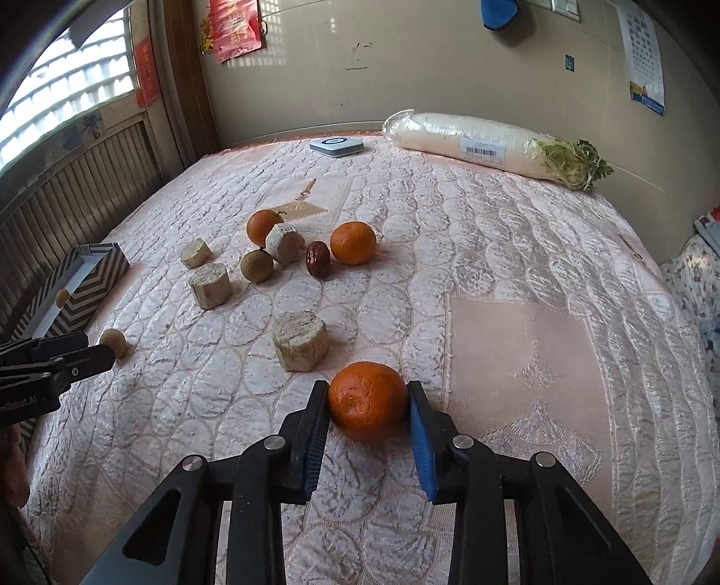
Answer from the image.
[request] Going by depth from the camera, is the longan at (257, 266) the nearer one relative to the orange at (368, 401)? (Y/N)
[reply] N
[request] What's the depth of pixel (429, 275) in this frame?
[reply] About 182 millimeters from the camera.
[request] the camera and the wrapped white radish at (473, 142) less than 190 millimeters apart? (Y/N)
[reply] N
[request] Please report the distance between the lens and the date at (317, 259).
[reply] 181 millimeters, roughly.
[request] Using depth, how far is the wrapped white radish at (473, 142) from the orange at (368, 401)?
[reply] Looks like 354 millimeters.
[request] Give me the range from the camera to pixel (298, 145).
[reply] Roughly 442 millimeters from the viewpoint.
[request] Which one is less deep in the scene, pixel (557, 365) or pixel (340, 201)?
[reply] It's pixel (557, 365).
[request] Tell me the distance from the viewpoint to pixel (494, 100).
[reply] 476 millimeters, roughly.
